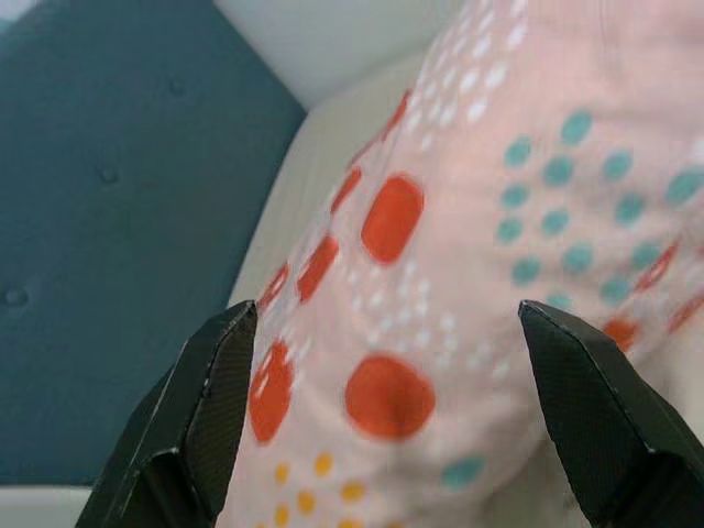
Q: What's the distance to the point at <513, 245> from the camera position?
[1] 53.0 centimeters
[2] 13.5 centimeters
[3] 33.6 centimeters
[4] 21.3 centimeters
A: [4]
Q: How far is the point at <460, 389> from me, looking through this camera?
[1] 12.8 centimeters
[2] 7.2 centimeters
[3] 22.7 centimeters
A: [3]
Q: I'd like to know which is nearer the camera: the point at <611, 326> or the point at <260, 395>.
[1] the point at <611, 326>
[2] the point at <260, 395>
A: [1]
Q: Can you tell how far the point at <646, 220> is from the camera?
[1] 19.2 centimeters
[2] 38.3 centimeters
[3] 76.2 centimeters
A: [1]
Q: What's the distance from my viewpoint to the point at <495, 289>?
[1] 12.8 centimeters
[2] 21.5 centimeters
A: [2]
Q: Depth estimate for the point at <452, 436>, please.
[1] 50.0 centimeters
[2] 23.1 centimeters
A: [2]
